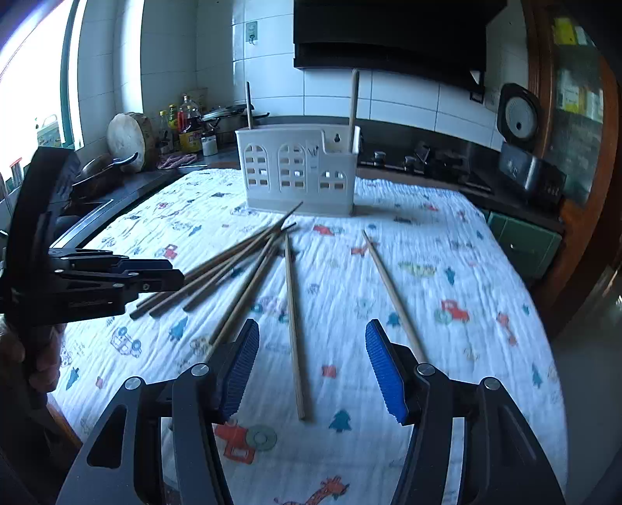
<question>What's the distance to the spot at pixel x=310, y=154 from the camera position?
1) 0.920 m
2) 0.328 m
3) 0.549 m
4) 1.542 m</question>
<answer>2</answer>
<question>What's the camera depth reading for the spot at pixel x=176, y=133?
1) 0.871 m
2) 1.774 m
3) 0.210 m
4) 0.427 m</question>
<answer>1</answer>
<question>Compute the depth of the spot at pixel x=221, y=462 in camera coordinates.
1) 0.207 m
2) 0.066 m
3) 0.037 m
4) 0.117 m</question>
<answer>4</answer>
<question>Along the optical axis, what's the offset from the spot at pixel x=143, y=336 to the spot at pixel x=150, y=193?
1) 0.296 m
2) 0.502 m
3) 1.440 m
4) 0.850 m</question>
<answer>2</answer>
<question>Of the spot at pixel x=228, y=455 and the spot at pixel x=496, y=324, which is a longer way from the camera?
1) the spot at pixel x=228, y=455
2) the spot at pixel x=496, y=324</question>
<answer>2</answer>
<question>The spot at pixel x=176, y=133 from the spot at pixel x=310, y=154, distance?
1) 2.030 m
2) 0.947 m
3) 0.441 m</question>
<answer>2</answer>
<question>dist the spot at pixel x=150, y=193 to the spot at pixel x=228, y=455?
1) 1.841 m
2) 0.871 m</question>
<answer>2</answer>
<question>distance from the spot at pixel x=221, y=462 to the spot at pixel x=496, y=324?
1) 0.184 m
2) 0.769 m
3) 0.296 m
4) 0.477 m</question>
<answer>3</answer>
